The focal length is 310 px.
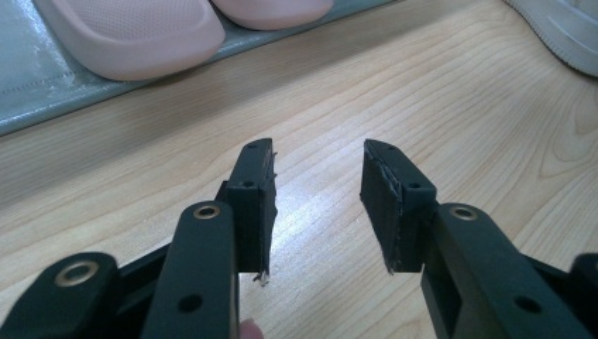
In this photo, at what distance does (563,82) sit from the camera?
0.275m

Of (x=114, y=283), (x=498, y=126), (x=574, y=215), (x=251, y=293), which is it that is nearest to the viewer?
(x=114, y=283)

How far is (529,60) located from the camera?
0.946ft

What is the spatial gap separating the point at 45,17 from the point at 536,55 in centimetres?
41.2

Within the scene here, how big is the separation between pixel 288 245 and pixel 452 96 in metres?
0.178

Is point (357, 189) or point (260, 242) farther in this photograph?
point (357, 189)

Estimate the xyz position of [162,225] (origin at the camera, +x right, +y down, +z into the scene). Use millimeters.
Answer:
(-66, 27, 147)

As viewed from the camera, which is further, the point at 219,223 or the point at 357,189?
the point at 357,189

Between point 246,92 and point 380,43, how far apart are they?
133 mm

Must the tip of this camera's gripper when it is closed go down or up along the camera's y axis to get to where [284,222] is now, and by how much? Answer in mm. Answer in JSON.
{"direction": "down", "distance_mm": 25}

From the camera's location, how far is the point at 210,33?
0.603 feet

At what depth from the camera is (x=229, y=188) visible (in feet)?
0.258

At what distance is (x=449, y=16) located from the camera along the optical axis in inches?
12.25

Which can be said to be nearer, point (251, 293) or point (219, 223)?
point (219, 223)

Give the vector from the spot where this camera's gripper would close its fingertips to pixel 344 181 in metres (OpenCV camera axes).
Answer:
(0.017, 0.005, 0.066)

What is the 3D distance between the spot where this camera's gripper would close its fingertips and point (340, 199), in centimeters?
6.2

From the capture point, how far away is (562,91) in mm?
267

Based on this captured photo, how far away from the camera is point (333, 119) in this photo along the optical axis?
20.3 centimetres

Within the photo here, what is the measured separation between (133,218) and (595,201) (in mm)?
280

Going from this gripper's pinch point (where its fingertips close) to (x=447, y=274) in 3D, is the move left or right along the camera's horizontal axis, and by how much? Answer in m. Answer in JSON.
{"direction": "right", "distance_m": 0.025}

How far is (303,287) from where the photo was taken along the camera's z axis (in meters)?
0.141

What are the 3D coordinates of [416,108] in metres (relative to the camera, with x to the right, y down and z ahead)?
(0.086, -0.045, 0.223)

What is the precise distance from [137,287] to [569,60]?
393mm

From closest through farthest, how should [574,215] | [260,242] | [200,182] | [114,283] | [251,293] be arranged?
[114,283], [260,242], [251,293], [200,182], [574,215]

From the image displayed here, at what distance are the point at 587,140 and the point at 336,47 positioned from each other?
0.207 metres

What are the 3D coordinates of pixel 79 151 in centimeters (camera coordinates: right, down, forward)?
(-11.6, -1.0, 16.1)

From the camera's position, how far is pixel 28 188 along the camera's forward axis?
14.6cm
